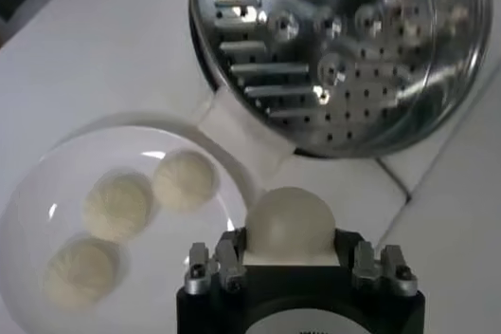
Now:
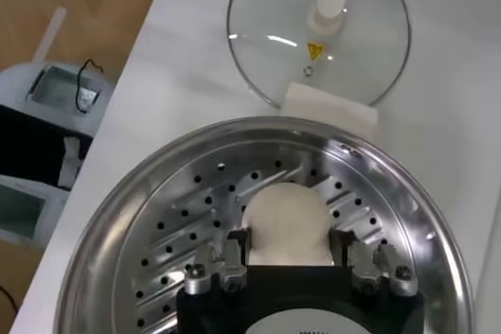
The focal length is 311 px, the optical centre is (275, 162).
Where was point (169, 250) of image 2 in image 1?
out of view
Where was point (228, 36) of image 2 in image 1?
out of view
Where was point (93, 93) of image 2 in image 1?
out of view
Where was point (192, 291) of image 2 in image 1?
on the gripper
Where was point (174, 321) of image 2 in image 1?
[249, 6]
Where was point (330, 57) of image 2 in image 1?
out of view
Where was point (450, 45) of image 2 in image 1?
out of view
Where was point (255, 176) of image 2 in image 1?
out of view
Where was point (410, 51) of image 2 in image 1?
out of view
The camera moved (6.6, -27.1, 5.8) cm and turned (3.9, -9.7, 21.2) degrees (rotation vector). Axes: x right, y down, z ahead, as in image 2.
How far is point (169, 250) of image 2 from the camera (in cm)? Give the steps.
Match in image 1: out of view, so can't triangulate
Depth ≈ 28.3 cm
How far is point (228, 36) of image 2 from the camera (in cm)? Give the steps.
Match in image 1: out of view, so can't triangulate
Depth ≈ 47.0 cm
